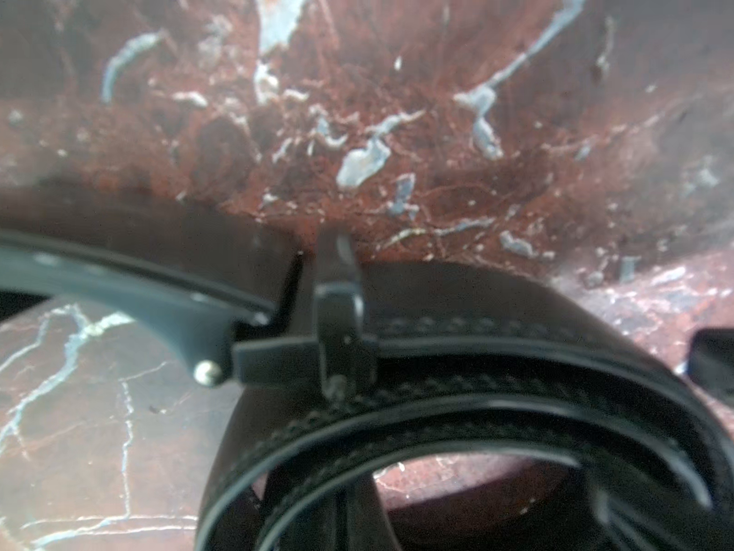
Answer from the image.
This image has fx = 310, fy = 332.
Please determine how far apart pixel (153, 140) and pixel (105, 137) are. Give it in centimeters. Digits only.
1.1
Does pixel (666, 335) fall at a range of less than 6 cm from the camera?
no
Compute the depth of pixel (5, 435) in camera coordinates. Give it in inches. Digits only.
3.7
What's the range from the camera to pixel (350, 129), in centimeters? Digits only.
6.7
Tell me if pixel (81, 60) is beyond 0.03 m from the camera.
yes
